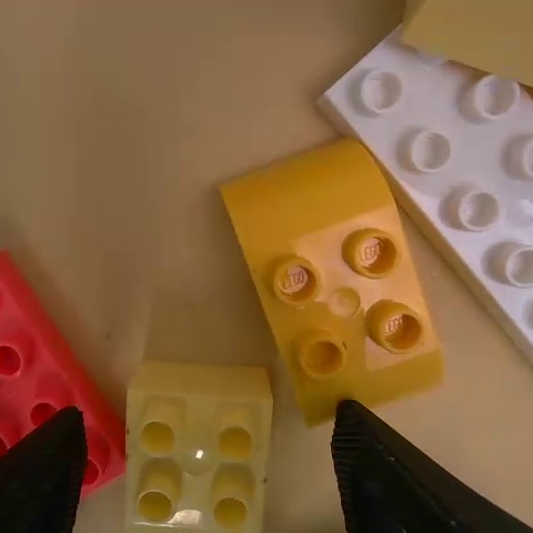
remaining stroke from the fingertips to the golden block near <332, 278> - 12mm
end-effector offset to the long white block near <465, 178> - 57mm to the right; 49mm up; 25mm forward
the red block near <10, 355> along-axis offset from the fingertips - 16mm
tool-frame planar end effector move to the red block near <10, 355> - 49mm to the left; 7mm up
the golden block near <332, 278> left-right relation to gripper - right
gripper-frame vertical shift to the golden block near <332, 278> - 31mm up
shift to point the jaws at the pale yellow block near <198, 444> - 3mm to the left; 5mm down
